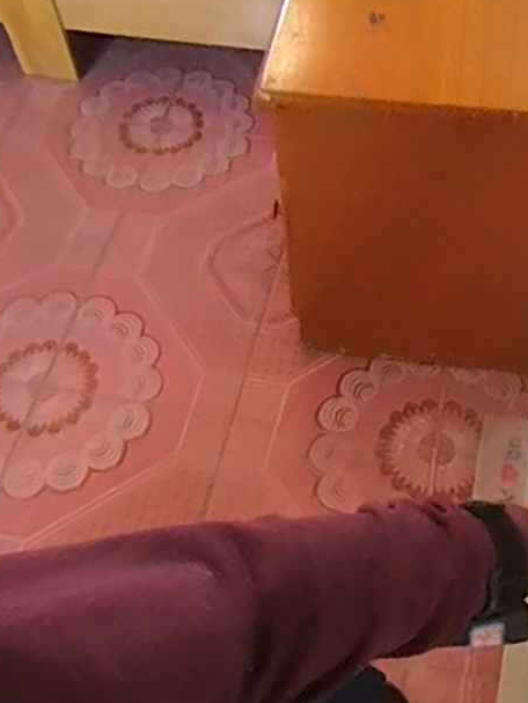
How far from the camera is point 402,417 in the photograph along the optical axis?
3.649 feet

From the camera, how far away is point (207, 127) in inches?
58.10

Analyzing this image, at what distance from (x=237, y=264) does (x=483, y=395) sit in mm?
490

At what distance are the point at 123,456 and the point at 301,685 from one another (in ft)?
2.48

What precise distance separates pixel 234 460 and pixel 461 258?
44.2 cm

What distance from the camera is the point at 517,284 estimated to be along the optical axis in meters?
0.98

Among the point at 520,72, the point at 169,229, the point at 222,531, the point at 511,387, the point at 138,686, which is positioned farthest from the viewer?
the point at 169,229

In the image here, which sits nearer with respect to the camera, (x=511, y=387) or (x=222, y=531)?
(x=222, y=531)

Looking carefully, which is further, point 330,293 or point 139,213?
point 139,213

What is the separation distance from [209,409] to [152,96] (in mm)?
771

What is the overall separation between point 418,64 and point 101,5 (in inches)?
34.38

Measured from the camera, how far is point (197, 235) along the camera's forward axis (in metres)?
1.38

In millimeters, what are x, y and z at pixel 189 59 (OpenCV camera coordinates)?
(-149, -593, 1530)

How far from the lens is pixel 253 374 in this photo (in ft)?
3.85

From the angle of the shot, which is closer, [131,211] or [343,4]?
[343,4]

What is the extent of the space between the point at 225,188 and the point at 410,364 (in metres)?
0.53

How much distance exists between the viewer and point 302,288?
1.13 metres

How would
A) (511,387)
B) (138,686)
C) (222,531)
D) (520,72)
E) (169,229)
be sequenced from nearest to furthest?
(138,686) < (222,531) < (520,72) < (511,387) < (169,229)

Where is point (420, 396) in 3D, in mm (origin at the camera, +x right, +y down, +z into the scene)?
(245, 71, 1122)

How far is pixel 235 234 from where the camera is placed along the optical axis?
53.32 inches

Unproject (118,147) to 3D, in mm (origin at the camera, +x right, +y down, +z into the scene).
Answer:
(-285, -403, 1499)

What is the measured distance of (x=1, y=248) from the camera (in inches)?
53.42

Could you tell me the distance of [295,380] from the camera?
1163mm
